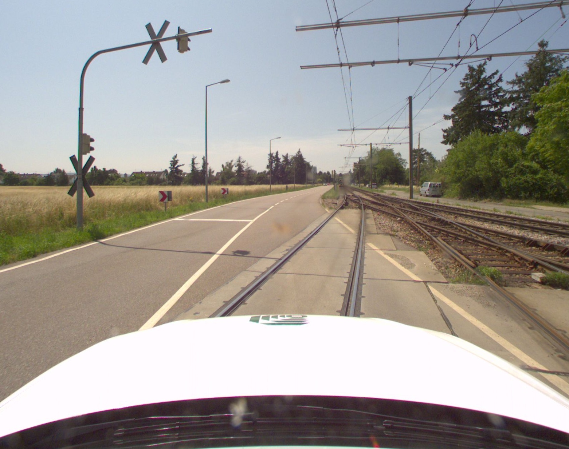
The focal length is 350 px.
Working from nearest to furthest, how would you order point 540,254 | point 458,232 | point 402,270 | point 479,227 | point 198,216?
1. point 402,270
2. point 540,254
3. point 458,232
4. point 479,227
5. point 198,216

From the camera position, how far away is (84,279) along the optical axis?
5.83m

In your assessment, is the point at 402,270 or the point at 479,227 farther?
the point at 479,227

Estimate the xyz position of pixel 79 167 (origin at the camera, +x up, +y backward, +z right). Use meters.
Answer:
(1.67, -10.04, -6.02)

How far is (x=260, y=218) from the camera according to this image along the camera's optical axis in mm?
15555

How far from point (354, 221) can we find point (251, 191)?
30837mm

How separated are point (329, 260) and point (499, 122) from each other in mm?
63296

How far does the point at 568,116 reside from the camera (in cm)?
1943

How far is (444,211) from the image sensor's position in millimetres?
20749

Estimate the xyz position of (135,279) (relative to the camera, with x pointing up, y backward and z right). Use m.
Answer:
(-0.88, -5.84, -2.44)

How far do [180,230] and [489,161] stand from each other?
30003 millimetres

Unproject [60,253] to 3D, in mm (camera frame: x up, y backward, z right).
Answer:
(-624, -7758, -4944)

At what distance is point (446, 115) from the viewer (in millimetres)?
61953

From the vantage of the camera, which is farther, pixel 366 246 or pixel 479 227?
pixel 479 227

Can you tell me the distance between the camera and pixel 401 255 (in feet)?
25.3

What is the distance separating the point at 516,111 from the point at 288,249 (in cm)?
5613

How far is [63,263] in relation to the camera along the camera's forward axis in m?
6.91

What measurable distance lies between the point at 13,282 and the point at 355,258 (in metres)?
6.06

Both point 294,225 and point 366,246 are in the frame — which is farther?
point 294,225

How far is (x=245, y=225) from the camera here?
13.1 meters

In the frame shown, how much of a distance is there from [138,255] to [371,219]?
10.0 meters

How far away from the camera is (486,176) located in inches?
1271

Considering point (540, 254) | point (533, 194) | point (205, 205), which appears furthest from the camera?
point (533, 194)
